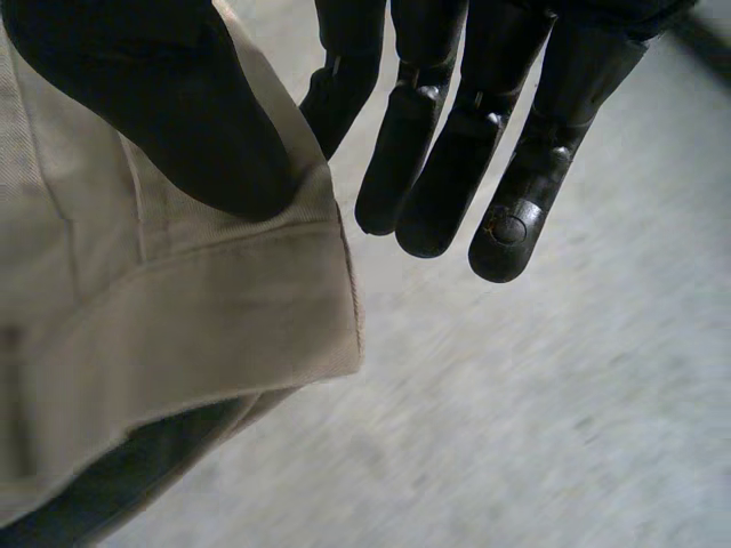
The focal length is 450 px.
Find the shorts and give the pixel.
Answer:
(171, 332)

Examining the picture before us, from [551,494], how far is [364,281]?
38.1 cm

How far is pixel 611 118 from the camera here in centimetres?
93.0

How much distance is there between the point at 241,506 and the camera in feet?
1.673

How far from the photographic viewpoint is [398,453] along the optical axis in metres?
0.570

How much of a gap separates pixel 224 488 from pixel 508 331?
0.442 metres

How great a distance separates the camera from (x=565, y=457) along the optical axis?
0.620m

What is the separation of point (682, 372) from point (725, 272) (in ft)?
0.834

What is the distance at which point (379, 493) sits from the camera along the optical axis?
0.547 metres

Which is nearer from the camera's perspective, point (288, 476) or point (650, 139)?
point (288, 476)

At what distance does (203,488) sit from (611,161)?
35.25 inches

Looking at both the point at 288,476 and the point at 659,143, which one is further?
the point at 659,143

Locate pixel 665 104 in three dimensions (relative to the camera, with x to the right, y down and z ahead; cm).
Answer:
(67.4, -36.8, 98.9)

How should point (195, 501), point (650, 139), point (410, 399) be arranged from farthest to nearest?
point (650, 139) → point (410, 399) → point (195, 501)

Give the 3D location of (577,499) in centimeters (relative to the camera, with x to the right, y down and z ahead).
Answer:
(29.1, 30.9, 60.0)

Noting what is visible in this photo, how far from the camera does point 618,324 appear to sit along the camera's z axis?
72.8cm

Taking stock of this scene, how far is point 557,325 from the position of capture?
70.2cm

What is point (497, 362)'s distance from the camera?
2.143 ft
